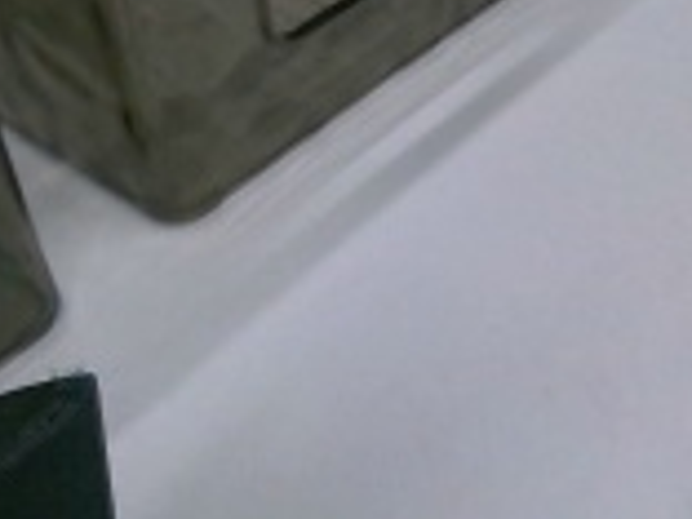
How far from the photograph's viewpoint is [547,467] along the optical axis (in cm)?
18.4

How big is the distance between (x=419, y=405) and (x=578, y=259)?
0.056 m

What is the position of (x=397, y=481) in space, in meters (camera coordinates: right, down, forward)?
(0.010, 0.043, 0.184)

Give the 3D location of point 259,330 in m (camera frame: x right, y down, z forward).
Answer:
(-0.018, 0.016, 0.212)

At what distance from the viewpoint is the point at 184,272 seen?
0.736 ft

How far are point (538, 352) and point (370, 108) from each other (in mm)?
91

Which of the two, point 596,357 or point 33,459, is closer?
point 33,459

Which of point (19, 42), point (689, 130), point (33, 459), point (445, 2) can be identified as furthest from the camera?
point (445, 2)

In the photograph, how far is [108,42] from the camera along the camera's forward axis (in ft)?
0.659

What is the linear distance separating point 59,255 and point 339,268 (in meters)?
0.063

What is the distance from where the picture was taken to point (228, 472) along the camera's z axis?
18.7 centimetres

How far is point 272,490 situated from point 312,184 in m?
0.086

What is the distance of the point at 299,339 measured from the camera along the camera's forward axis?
21.0 centimetres

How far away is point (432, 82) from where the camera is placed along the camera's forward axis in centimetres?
27.1

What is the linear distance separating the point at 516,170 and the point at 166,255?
0.088m

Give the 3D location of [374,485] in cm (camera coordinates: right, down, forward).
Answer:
(0.6, 4.3, 18.3)

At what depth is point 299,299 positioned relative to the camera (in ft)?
0.715

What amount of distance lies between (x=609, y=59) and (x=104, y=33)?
146 millimetres

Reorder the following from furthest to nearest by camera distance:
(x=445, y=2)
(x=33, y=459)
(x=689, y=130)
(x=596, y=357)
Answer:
(x=445, y=2)
(x=689, y=130)
(x=596, y=357)
(x=33, y=459)

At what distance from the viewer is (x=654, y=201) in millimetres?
235

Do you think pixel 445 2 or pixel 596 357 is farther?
pixel 445 2

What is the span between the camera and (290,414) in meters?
0.196
